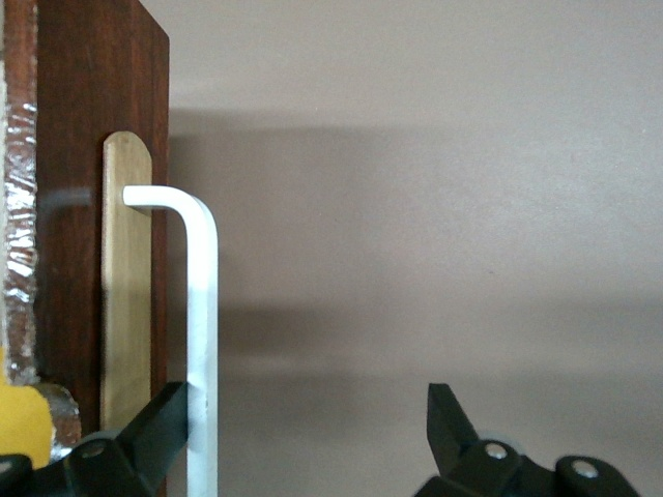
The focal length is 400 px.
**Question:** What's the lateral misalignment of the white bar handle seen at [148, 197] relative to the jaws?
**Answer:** 0.058 metres left

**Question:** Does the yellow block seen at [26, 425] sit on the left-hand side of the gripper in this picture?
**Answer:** yes

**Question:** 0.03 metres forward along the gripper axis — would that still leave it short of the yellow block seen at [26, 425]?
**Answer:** no

